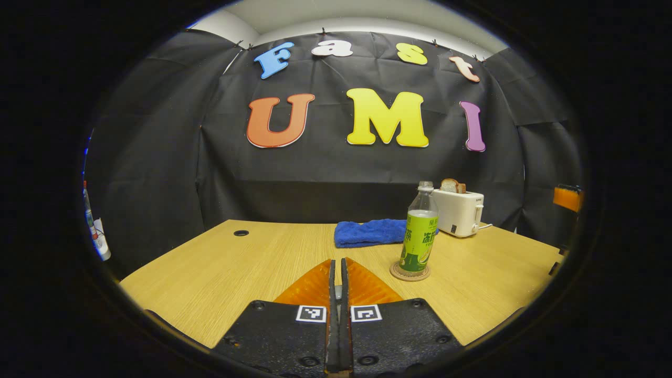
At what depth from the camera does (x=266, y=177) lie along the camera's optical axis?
0.62 m

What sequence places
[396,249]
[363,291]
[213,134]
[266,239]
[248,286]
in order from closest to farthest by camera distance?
[363,291] < [248,286] < [396,249] < [266,239] < [213,134]

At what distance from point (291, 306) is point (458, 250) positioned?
46.3 centimetres

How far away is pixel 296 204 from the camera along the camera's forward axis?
0.62 meters

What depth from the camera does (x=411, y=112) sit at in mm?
582

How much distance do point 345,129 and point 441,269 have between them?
0.61 metres

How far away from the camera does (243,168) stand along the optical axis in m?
0.61

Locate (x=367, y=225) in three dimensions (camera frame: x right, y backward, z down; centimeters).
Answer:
(9.9, -50.2, 11.5)

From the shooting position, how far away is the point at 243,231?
49.6 centimetres

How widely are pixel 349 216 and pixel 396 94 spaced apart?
630 mm

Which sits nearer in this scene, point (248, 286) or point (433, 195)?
point (248, 286)

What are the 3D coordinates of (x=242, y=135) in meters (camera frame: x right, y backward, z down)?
(-0.405, -0.613, -0.282)

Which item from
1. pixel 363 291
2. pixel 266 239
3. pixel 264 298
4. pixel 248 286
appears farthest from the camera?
pixel 266 239

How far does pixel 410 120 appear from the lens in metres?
0.59

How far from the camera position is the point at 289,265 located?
0.32m

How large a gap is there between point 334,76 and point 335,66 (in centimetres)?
9.2

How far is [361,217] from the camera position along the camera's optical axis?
62.5 cm

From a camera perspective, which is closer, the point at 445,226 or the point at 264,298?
the point at 264,298

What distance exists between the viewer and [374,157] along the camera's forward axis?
0.61 m

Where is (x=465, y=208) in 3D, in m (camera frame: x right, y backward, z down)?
(0.389, -0.386, 0.054)

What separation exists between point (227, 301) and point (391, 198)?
611mm

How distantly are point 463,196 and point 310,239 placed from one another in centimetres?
48.9

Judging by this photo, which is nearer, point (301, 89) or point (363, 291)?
point (363, 291)
